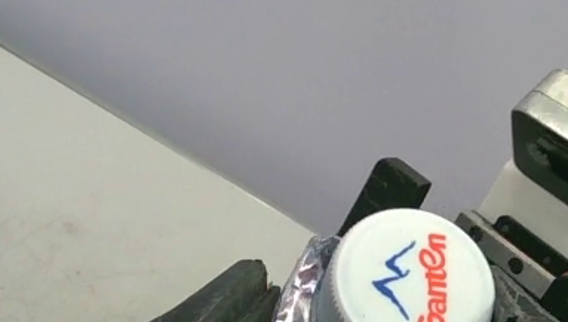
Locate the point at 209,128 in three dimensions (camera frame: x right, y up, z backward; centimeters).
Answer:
(-8.9, 4.0, -83.8)

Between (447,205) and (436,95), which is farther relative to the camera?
(447,205)

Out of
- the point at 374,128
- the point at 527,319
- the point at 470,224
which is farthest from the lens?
the point at 374,128

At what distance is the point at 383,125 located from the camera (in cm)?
74.7

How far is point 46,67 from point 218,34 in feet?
0.838

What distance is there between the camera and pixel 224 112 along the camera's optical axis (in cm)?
82.0

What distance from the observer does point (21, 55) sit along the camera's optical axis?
2.936ft

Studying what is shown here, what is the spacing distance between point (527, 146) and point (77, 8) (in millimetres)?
722

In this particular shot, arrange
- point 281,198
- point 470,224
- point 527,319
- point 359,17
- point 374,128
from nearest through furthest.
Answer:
point 527,319
point 470,224
point 359,17
point 374,128
point 281,198

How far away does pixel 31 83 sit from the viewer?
2.596ft

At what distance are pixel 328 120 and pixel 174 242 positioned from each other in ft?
0.746

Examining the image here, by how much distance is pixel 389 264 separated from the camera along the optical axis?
0.367 ft

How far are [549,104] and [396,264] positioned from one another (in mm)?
118

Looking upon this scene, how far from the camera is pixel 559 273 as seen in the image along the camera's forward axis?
0.711ft

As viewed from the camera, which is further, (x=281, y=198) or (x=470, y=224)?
(x=281, y=198)

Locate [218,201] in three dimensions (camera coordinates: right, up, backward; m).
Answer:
(-0.072, -0.047, -0.762)

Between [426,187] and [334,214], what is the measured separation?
591 mm

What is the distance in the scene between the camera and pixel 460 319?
105 mm

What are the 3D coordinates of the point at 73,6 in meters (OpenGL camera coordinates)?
(-0.247, 0.183, -0.835)

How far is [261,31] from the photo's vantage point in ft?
2.468

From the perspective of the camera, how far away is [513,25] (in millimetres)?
643

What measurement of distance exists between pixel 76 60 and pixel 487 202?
0.724 meters
